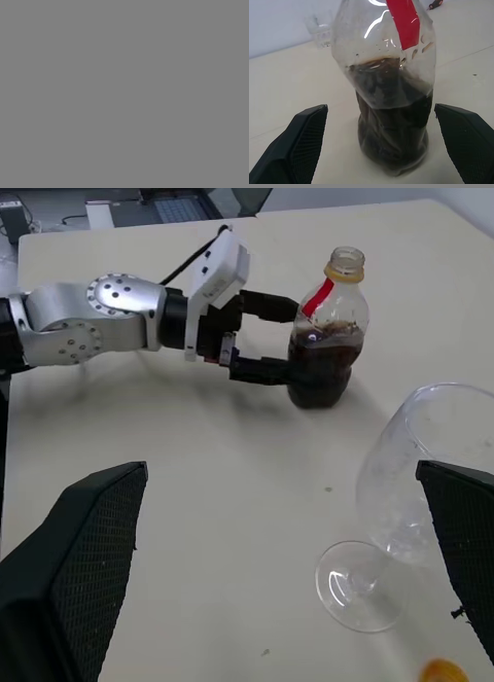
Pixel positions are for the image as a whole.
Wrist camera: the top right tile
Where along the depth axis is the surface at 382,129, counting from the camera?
~101 millimetres
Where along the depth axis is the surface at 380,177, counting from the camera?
~119 millimetres
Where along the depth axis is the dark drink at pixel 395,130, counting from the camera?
~97 millimetres
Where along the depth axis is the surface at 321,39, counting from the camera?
~440 millimetres
